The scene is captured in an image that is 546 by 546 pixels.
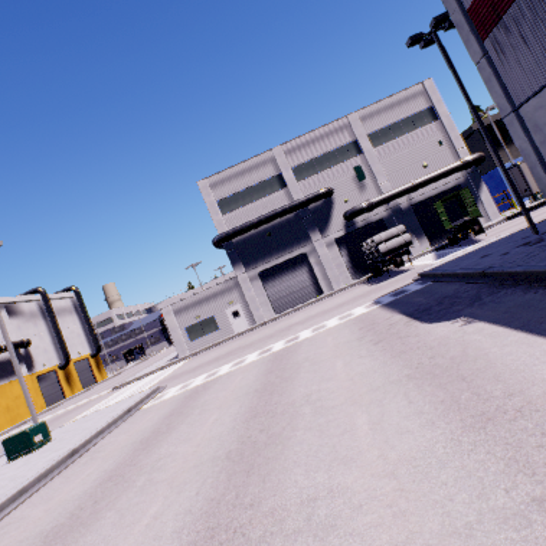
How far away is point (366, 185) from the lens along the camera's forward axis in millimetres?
43742

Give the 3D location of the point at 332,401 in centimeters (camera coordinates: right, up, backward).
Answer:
(120, -254, -960)

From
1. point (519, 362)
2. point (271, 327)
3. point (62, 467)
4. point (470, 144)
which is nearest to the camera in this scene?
point (519, 362)

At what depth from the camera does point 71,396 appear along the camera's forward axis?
64951 mm

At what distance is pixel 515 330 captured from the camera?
8837 millimetres

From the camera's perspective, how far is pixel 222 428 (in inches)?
448

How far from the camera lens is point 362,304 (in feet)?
79.4

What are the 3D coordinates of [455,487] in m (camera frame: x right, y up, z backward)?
(1.82, -2.11, -4.80)

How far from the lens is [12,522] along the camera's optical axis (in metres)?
11.4

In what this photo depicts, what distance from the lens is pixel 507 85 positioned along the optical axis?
1741 centimetres

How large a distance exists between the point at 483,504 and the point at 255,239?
40643 millimetres

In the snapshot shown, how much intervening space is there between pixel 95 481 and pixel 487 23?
65.1 ft

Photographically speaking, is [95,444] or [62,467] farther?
[95,444]

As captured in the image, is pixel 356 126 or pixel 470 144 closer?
pixel 356 126

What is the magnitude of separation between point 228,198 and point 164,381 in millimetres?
20498

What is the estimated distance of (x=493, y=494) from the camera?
4.43 meters

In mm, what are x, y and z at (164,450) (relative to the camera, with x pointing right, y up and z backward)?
(-2650, -4286, -11793)

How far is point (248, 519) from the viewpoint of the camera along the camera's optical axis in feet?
20.2

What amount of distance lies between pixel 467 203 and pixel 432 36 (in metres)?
13.0

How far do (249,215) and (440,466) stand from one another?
40200mm

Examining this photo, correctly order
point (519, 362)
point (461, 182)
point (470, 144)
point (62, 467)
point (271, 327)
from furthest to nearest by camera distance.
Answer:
point (470, 144) → point (461, 182) → point (271, 327) → point (62, 467) → point (519, 362)

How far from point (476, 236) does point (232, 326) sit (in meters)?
23.0

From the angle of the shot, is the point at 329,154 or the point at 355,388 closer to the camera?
the point at 355,388
